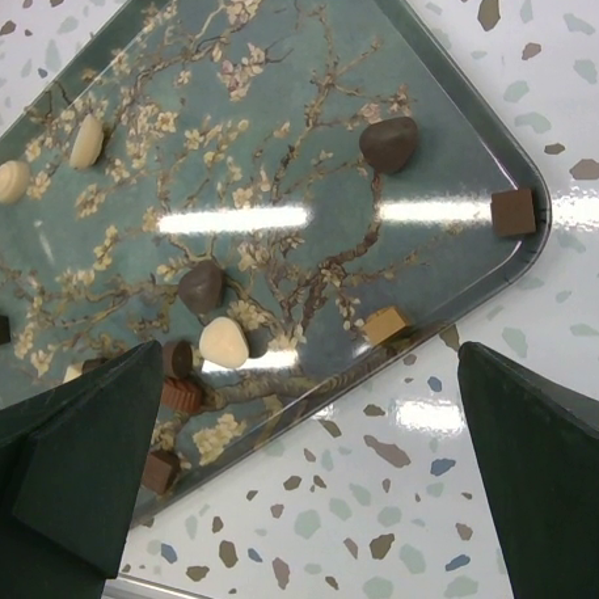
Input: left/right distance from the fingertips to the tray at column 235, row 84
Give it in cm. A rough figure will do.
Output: 5 left
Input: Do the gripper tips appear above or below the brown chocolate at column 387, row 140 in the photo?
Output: below
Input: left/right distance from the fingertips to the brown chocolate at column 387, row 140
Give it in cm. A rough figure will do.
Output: 4 right
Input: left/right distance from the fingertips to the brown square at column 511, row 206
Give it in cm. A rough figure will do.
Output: 11 right
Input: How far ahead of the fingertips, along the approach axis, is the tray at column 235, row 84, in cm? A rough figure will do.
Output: 25
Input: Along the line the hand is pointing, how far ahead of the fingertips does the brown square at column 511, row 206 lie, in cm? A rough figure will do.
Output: 13
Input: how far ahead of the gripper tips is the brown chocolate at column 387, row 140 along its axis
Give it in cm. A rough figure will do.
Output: 17
